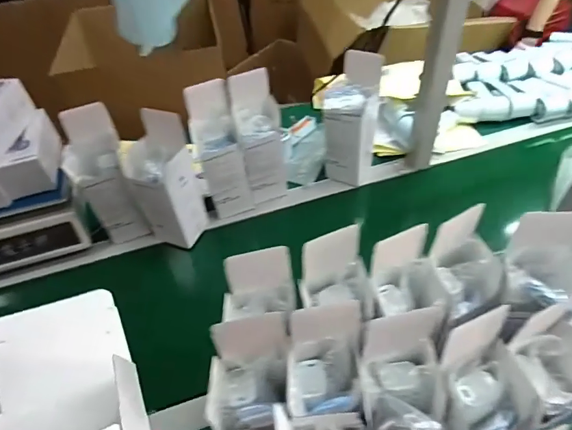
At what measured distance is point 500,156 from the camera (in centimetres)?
114.2

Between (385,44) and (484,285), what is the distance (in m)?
1.035

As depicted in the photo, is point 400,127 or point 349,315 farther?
point 400,127

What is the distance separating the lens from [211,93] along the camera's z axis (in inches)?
27.21

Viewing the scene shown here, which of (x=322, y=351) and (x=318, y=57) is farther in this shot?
(x=318, y=57)

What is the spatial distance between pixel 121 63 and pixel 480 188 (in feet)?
3.330

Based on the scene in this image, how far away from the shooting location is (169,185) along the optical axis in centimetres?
66.5

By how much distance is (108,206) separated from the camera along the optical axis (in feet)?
2.360

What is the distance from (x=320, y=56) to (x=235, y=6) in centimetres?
50.0

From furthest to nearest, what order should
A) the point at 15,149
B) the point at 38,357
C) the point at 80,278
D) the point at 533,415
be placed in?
the point at 80,278 > the point at 15,149 > the point at 533,415 > the point at 38,357

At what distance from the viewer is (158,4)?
380 mm

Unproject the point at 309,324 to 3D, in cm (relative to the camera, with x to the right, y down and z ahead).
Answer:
(2.4, 11.1, 42.3)

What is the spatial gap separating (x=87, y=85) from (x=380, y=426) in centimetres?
96.4

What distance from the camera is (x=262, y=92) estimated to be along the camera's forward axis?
714mm

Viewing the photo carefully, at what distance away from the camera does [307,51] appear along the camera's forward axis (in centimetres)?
168.3

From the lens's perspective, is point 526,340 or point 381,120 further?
point 381,120

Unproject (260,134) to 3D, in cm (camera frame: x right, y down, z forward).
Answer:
(-4.4, -13.8, 71.6)

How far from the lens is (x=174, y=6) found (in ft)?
1.276

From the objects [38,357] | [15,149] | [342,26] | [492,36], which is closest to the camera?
[38,357]

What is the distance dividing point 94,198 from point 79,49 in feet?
1.556

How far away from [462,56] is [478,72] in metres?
0.129

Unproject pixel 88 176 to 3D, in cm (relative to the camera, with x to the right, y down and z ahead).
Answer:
(-31.9, -6.2, 67.0)

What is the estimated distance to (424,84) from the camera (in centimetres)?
74.5
